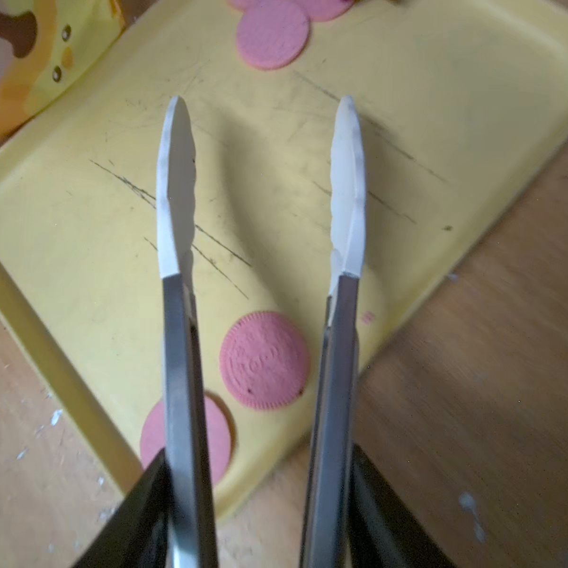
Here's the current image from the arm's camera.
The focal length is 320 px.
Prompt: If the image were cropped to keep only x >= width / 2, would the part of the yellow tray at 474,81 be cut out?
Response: no

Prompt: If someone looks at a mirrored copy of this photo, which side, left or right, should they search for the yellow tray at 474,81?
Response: left

